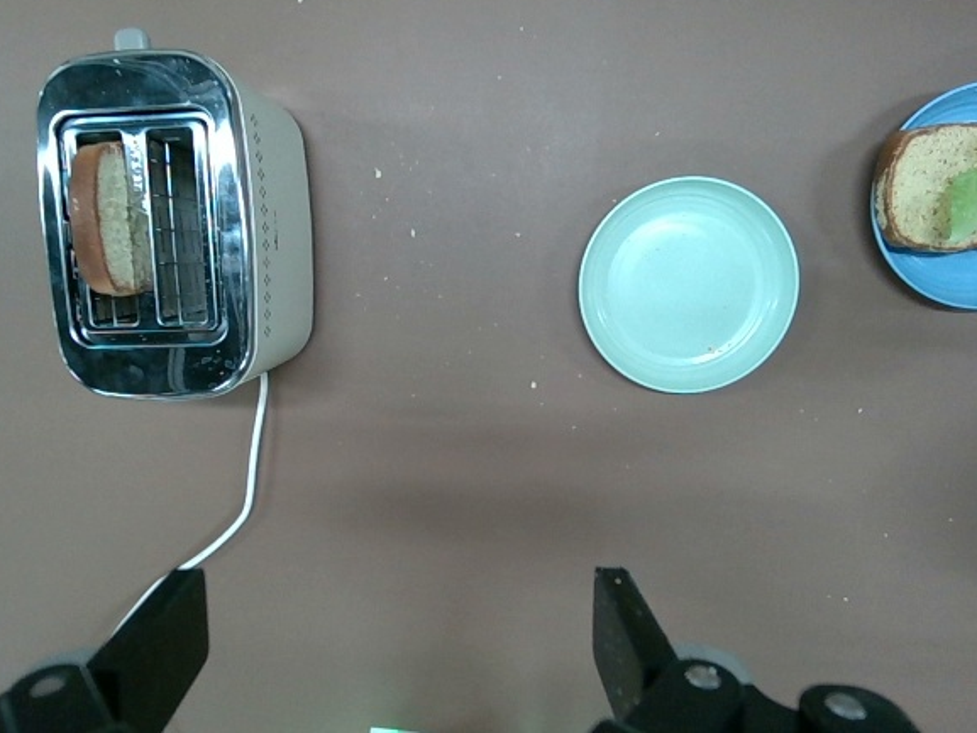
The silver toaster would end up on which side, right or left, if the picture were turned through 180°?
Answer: right
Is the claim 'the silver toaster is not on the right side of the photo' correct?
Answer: yes
